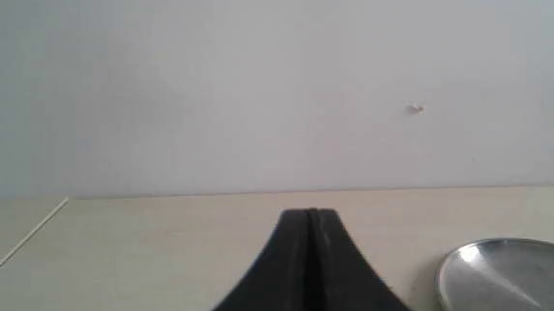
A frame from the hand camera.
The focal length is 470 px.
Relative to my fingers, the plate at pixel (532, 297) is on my right.
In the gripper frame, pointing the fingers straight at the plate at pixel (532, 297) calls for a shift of 21.2 cm right and 25.1 cm down.
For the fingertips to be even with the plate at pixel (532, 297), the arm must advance 26.7 cm.
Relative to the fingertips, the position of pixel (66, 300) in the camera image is lower.
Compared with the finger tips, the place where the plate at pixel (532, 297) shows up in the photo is lower.
